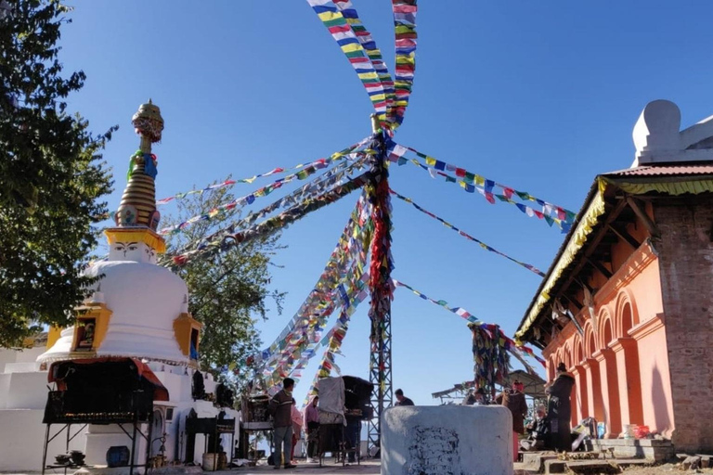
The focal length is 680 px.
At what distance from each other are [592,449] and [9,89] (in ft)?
41.3

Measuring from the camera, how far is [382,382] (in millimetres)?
22000

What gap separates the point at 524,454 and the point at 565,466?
376 centimetres

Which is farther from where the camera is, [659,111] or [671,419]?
[659,111]

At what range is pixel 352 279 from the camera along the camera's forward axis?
2394 cm

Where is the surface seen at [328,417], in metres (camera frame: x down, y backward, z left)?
(4.27, -16.05, 0.67)

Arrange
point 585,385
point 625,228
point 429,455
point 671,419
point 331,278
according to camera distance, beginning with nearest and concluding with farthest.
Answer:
1. point 429,455
2. point 671,419
3. point 625,228
4. point 585,385
5. point 331,278

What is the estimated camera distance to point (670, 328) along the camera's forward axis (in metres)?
11.1

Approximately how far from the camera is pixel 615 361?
50.5 feet

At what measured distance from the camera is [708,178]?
10.6 meters

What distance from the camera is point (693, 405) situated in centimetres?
1073

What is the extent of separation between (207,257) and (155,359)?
4936 mm

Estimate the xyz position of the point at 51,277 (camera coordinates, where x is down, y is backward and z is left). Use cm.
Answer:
(75, -1267, 569)

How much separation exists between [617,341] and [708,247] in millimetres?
3301

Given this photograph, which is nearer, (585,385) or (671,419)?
(671,419)

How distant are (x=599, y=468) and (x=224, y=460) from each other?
9374mm

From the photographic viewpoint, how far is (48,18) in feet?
35.3

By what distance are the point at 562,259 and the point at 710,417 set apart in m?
5.27

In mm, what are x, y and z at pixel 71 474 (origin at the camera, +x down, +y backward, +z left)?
(4544, -13008, 5451)

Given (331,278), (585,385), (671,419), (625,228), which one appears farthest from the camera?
(331,278)

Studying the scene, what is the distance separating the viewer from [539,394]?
33.1 metres

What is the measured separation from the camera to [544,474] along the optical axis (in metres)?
10.6

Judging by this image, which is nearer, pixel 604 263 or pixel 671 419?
pixel 671 419
